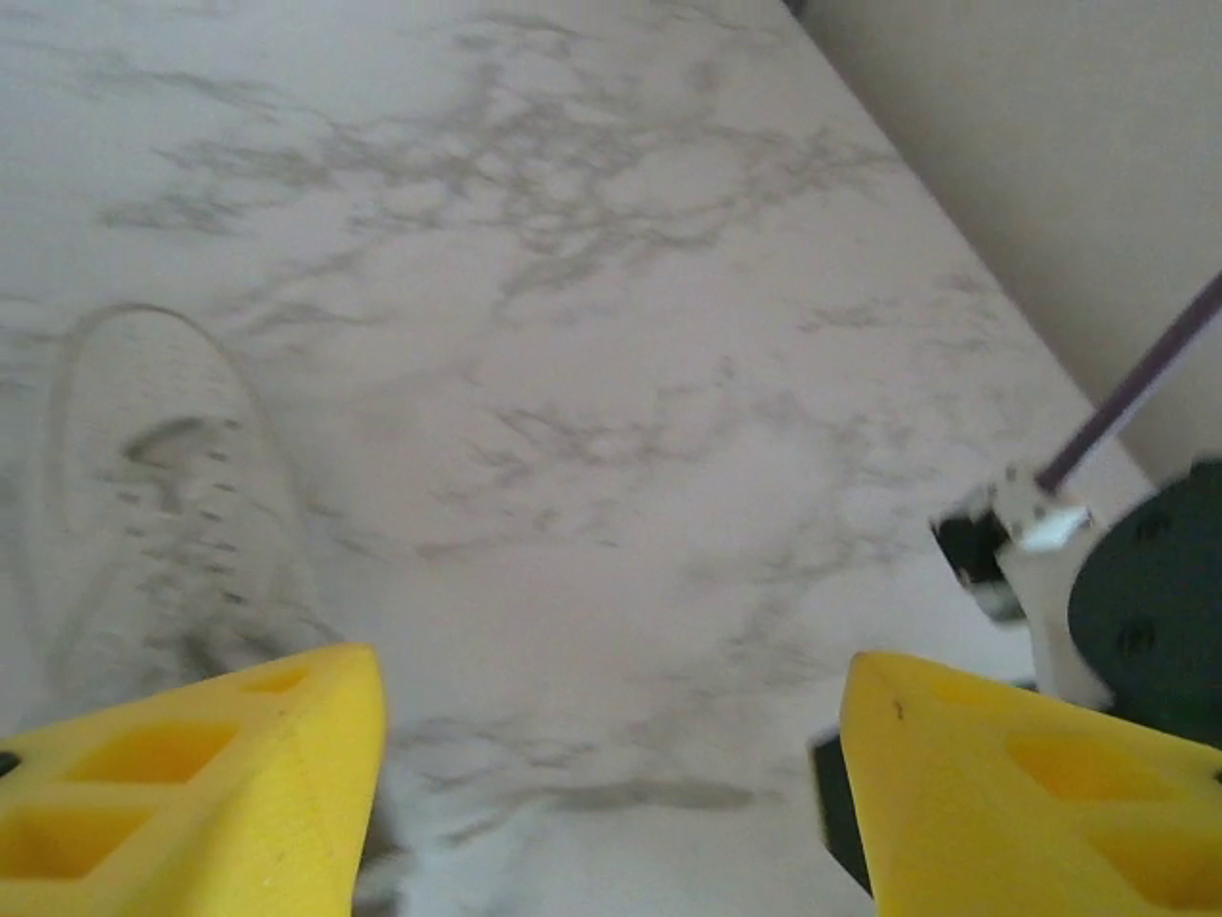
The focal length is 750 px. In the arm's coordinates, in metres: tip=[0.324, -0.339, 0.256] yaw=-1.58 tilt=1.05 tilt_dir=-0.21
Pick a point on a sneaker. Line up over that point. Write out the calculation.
Sneaker: at (163, 497)
Spot straight below the gripper: (414, 801)
Error right in the picture ≈ -0.102 m
Error up in the picture ≈ 0.085 m
Picture right, in the arm's axes = (cos(yaw), sin(yaw)) = (cos(-1.58), sin(-1.58)) = (-0.009, -1.000)
Picture up, in the arm's axes = (-sin(yaw), cos(yaw)) = (1.000, -0.009)
Move = error right × picture right + error up × picture up = -0.102 × (-0.009, -1.000) + 0.085 × (1.000, -0.009) = (0.086, 0.101) m
New position = tip + move = (0.324, -0.339) + (0.086, 0.101) = (0.410, -0.238) m
Distance to move = √(0.086² + 0.101²) = 0.133 m
Lined up already (within 0.02 m)? 0.133 ≥ 0.02, so no
